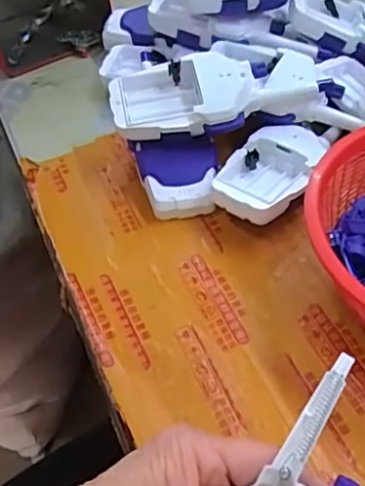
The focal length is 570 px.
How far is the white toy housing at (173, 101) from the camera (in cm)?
43.9
